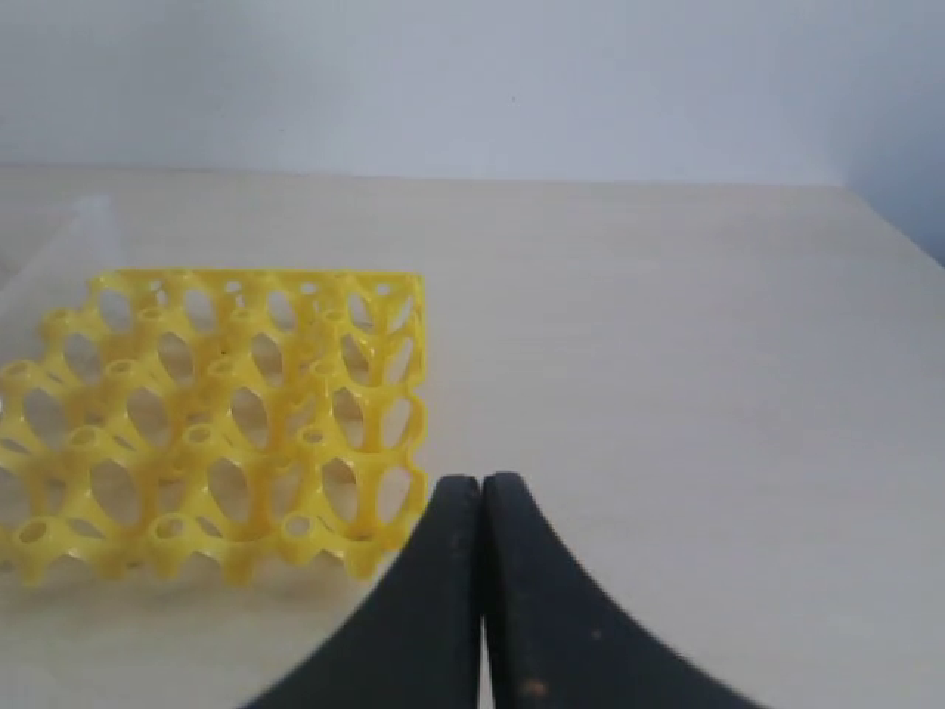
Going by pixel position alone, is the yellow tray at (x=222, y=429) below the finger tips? No.
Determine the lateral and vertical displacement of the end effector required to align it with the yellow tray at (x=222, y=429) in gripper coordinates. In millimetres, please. Left: 114 millimetres / down: 90 millimetres.
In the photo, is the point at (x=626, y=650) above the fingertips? No.
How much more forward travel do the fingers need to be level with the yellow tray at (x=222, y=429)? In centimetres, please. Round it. 20 centimetres.
